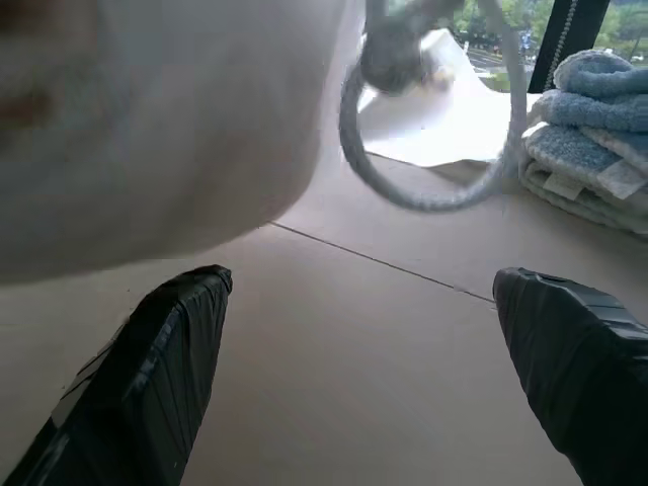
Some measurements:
How far is the spot at pixel (566, 442) from the spot at pixel (201, 382)? I need it in inches. Leave out the unit.
2.7
Quick one: depth of the spot at pixel (201, 382)? I need it in inches. Leave out the unit.
3.2
In this photo, does the spot at pixel (208, 316) lie less than 5 inches from the point the shot was taken from? Reply YES or NO.
YES
By what amount is the spot at pixel (324, 236) deeper than the spot at pixel (566, 442)? I need it in inches. Leave out the unit.
5.7
Which is further off, the spot at pixel (277, 238) or the spot at pixel (586, 26)?
spot at pixel (586, 26)
Let me know the depth of the spot at pixel (600, 63). I need it in inches. Leave out the unit.
11.1
